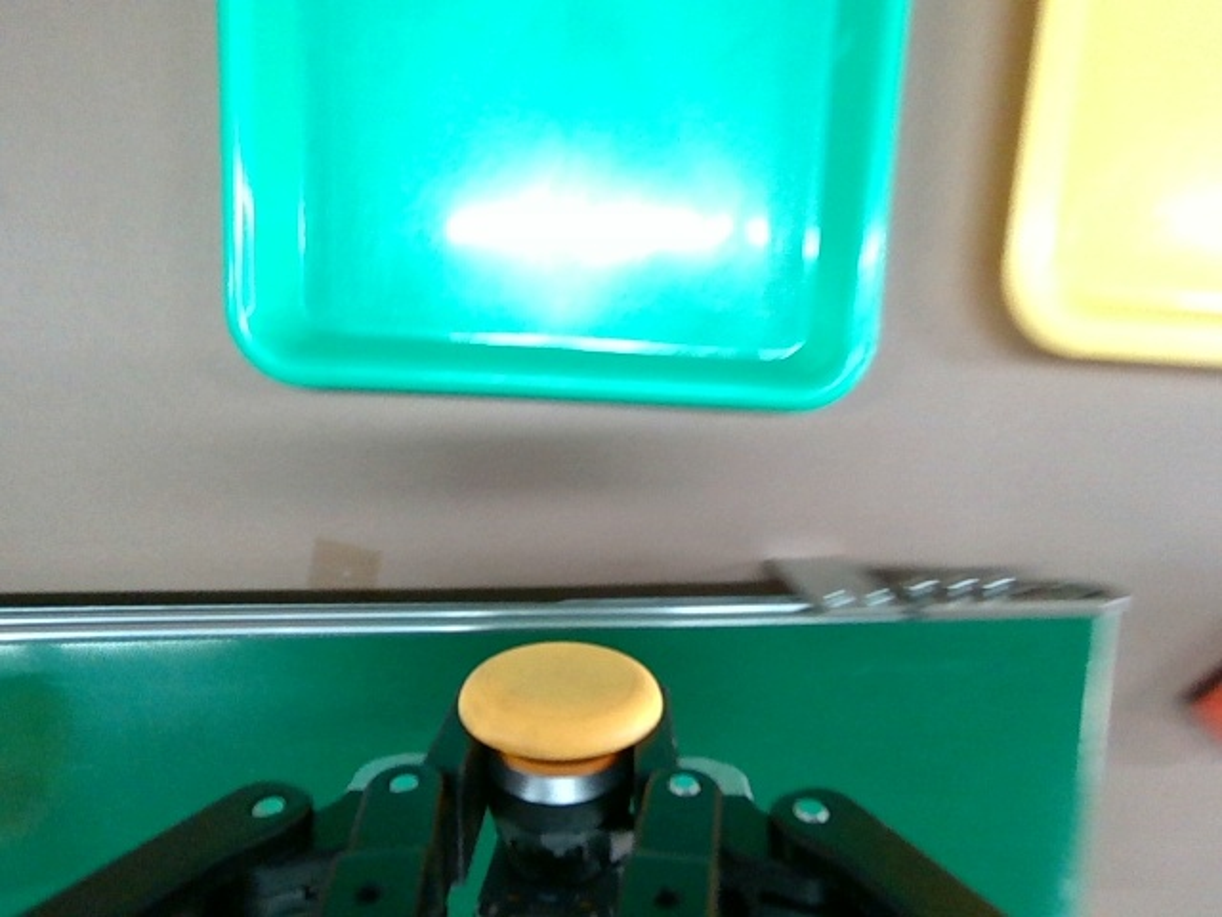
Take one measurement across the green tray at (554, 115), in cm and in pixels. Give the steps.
Physical size ≈ 25.4 cm
Edges: (222, 205), (888, 205)
Apparent size = 888 - 222 = 666 px
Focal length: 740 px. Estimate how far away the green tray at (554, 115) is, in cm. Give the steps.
Distance from the camera = focal length · physical size / apparent size = 740 · 25.4 / 666 = 28.2 cm
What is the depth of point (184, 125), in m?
0.292
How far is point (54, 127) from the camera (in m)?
0.290
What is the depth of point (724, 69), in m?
0.296
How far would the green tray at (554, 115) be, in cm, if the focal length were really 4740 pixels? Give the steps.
Distance from the camera = focal length · physical size / apparent size = 4740 · 25.4 / 666 = 180.8 cm
